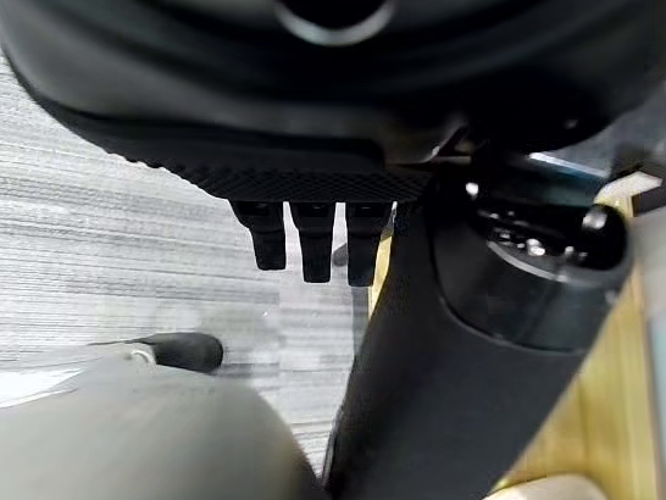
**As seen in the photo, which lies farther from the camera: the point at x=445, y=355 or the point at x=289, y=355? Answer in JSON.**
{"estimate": "point at x=289, y=355"}

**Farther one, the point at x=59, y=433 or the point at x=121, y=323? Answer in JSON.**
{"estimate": "point at x=121, y=323"}

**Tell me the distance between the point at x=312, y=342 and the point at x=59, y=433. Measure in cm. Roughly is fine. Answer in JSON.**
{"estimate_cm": 52}

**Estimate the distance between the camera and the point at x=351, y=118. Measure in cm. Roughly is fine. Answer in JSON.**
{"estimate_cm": 5}

